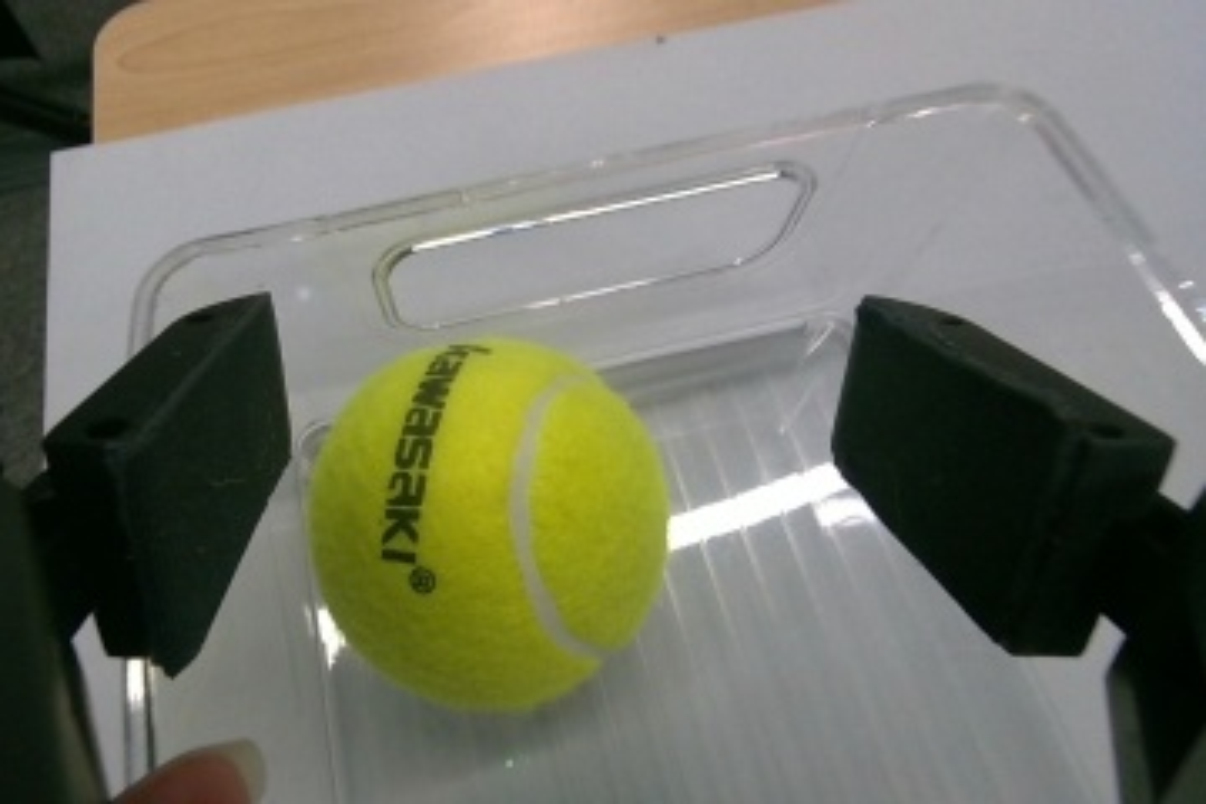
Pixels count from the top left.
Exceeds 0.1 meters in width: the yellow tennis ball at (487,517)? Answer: No.
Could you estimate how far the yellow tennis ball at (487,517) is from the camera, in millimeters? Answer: 112
